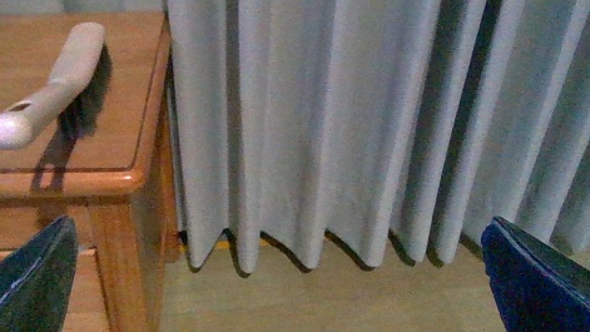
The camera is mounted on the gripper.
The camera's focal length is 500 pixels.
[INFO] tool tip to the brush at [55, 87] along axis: 27.5 centimetres
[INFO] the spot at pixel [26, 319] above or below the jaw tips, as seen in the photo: below
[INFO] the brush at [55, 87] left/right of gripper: left
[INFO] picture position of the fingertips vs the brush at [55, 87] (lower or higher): lower
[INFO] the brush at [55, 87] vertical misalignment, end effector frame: 10.0 centimetres down
